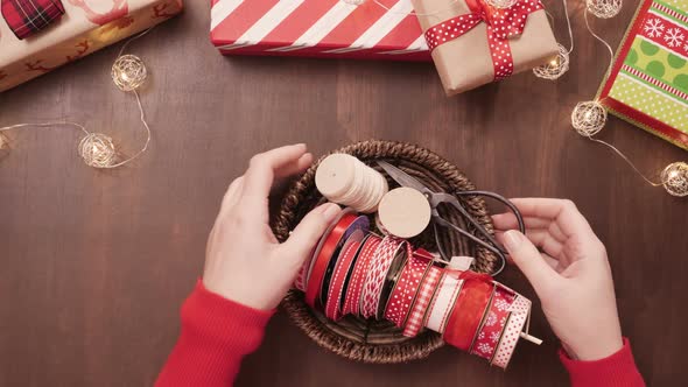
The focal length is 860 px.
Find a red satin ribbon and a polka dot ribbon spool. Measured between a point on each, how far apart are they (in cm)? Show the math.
Red satin ribbon: at (325, 259), depth ≈ 82.1 cm
Polka dot ribbon spool: at (406, 289), depth ≈ 80.6 cm
Gap in the image plane ≈ 8.0 cm
Depth gap = 82.1 − 80.6 = 1.5 cm
Distance = √(gap in the image plane² + depth gap²) = √(8.0² + 1.5²) = 8.1 cm
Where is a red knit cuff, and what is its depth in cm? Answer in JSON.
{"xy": [223, 321], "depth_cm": 79.1}
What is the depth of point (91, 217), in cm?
93.5
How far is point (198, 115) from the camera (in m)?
0.935
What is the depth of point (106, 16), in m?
0.878
